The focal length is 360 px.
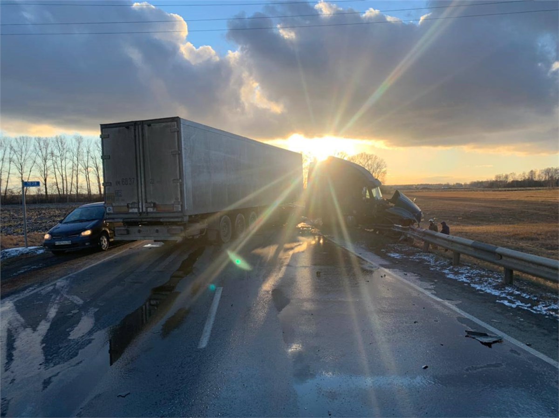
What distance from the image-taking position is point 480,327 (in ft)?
16.2

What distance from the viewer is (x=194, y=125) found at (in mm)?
10914

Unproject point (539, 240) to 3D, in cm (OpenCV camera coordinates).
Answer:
(1217, 149, 1692)

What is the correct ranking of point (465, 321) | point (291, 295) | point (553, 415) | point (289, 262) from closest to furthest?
point (553, 415) → point (465, 321) → point (291, 295) → point (289, 262)

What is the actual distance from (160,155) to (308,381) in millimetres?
8392

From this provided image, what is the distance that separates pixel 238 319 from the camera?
18.0 ft

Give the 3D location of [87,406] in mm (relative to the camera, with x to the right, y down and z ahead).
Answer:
(-1796, 1852, 3389)

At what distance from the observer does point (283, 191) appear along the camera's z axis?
2105 centimetres

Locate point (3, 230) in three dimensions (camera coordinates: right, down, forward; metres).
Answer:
(-18.41, 1.42, 24.17)

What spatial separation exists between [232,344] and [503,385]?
2968mm

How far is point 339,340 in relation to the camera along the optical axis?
4.62m

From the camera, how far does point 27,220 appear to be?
95.9 ft

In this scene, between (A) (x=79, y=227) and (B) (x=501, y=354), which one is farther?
(A) (x=79, y=227)

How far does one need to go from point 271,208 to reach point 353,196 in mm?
4528

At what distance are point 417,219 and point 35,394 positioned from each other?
14715 mm

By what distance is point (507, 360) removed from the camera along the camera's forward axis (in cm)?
400

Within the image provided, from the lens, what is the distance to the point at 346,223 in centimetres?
1778

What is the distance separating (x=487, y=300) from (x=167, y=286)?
600 centimetres

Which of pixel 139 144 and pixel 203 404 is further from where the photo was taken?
pixel 139 144

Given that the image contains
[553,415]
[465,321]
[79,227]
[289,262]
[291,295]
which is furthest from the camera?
[79,227]

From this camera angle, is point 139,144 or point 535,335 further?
point 139,144

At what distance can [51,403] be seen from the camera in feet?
11.4

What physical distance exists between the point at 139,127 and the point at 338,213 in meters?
10.7
